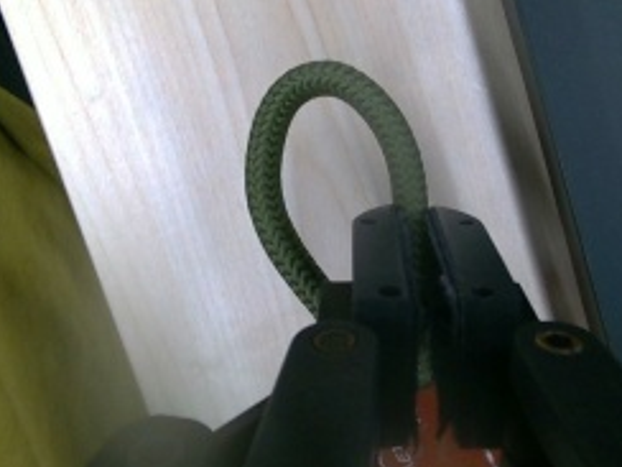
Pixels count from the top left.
The range offset of the surface at [80, 429] beyond the surface at [490, 340] is fifteen centimetres.
The camera's distance to the table at [207, 105] comes out to sixteen centimetres.
The picture puts the surface at [289, 338] at a depth of sixteen centimetres.
Of the surface at [166, 399] and the surface at [57, 264], the one sitting further away is the surface at [57, 264].
From where the picture was taken, the surface at [327, 88] is about ten centimetres away.
The picture puts the surface at [483, 187] at a depth of fourteen centimetres.
